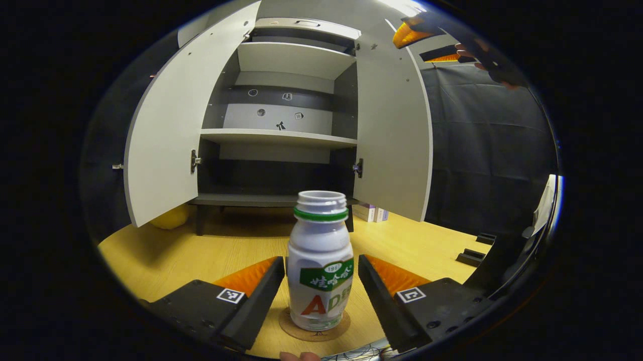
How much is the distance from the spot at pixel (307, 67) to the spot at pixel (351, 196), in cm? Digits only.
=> 70.0
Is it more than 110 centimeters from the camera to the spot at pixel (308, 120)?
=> No.
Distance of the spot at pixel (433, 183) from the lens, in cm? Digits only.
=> 108.9
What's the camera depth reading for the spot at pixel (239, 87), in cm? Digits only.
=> 55.9
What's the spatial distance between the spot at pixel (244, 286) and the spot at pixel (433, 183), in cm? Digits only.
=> 140.2
